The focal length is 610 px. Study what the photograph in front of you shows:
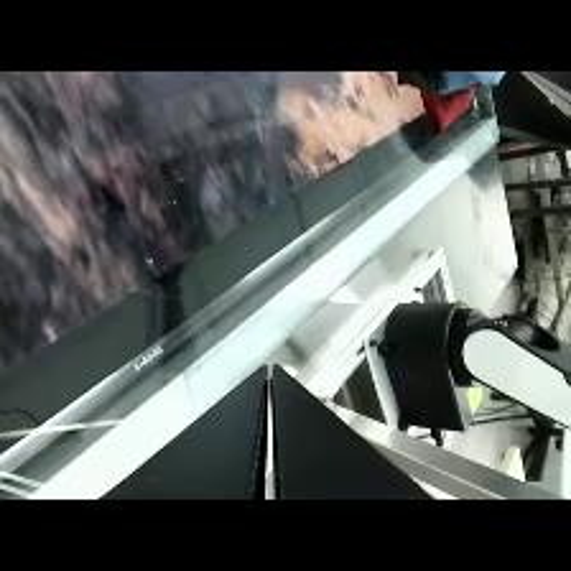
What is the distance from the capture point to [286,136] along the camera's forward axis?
0.60 meters

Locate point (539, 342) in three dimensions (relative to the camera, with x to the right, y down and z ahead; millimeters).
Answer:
(277, 49, 621)

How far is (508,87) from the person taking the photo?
5.114ft

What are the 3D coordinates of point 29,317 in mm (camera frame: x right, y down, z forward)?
(-149, 14, 385)

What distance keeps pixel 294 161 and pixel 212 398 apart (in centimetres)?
25.6

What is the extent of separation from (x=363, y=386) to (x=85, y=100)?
0.41 metres

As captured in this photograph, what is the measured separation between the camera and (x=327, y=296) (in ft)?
2.08

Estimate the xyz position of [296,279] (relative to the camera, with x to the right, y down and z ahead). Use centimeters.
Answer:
(3.0, -1.5, 59.3)

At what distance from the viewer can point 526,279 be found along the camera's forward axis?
3.83 metres

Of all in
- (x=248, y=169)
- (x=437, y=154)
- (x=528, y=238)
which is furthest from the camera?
(x=528, y=238)

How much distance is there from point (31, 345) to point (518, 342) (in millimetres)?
447

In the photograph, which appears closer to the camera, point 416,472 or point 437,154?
point 416,472

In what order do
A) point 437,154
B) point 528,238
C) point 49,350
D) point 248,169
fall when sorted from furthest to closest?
point 528,238, point 437,154, point 248,169, point 49,350

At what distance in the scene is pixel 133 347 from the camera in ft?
1.48

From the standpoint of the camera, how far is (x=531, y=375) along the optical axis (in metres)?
0.60

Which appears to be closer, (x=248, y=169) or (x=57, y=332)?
(x=57, y=332)

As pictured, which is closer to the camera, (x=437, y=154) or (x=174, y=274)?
(x=174, y=274)

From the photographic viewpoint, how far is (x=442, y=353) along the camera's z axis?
64.1 centimetres

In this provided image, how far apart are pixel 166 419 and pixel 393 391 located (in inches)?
13.20

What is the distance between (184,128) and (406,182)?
398 mm

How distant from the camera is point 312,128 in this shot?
0.63m

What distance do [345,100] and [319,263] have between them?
196 millimetres

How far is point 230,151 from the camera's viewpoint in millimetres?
534
